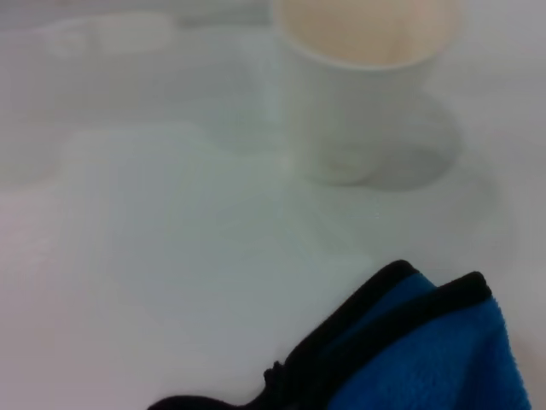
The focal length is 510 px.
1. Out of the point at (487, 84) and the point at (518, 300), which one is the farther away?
The point at (487, 84).
